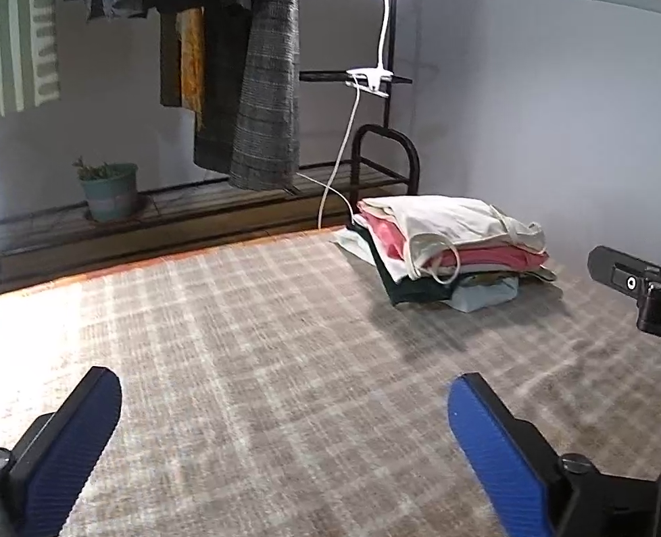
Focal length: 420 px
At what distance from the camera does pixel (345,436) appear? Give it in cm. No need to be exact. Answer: 34 centimetres.
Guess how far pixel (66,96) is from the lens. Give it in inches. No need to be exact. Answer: 43 inches.
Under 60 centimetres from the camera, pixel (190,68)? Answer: No.
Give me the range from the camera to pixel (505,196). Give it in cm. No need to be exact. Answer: 131 centimetres.
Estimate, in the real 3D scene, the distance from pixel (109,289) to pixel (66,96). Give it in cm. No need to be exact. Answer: 103 centimetres.
